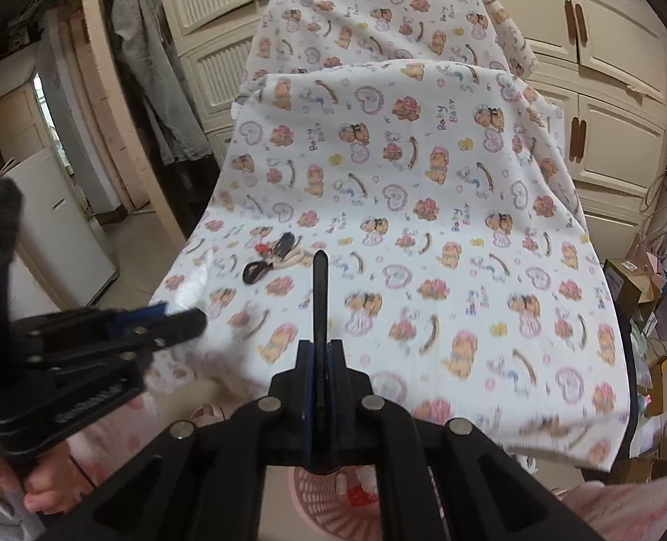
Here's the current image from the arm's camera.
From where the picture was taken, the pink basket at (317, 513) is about 30.6 centimetres away.
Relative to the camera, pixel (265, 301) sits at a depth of 30.2 centimetres.
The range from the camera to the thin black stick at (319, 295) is 14.5 centimetres.
